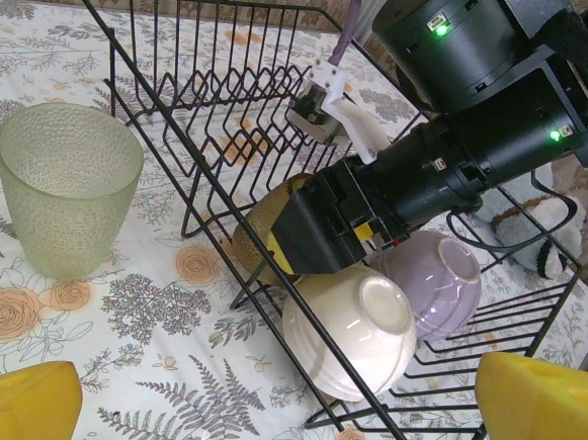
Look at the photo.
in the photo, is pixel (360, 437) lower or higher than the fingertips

lower

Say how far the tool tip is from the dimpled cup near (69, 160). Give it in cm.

23.7

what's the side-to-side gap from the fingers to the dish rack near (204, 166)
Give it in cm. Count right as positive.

-4.5

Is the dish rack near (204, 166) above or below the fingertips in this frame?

above

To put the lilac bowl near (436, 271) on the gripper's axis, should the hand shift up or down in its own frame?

down

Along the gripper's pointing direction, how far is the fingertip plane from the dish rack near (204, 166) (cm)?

19.0

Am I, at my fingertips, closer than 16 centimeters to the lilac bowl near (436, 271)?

nope

